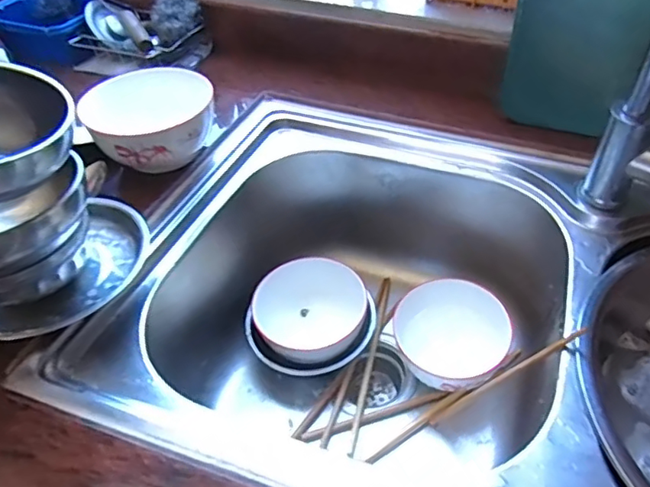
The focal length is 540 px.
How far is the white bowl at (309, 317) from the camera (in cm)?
66.1
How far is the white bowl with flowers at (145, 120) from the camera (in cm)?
56.4
